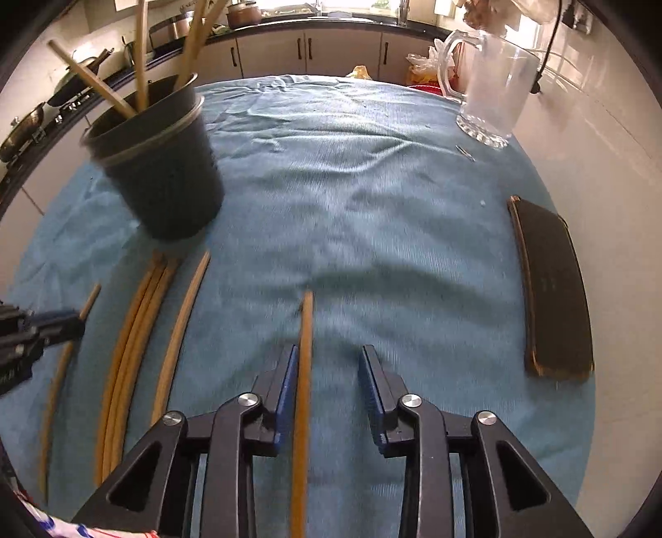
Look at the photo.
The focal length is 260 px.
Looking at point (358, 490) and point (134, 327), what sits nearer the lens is point (358, 490).
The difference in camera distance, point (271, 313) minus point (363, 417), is 25 mm.
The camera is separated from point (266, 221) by 168 mm.
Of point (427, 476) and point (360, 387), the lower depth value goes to point (427, 476).
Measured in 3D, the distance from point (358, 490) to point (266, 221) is 173 mm.
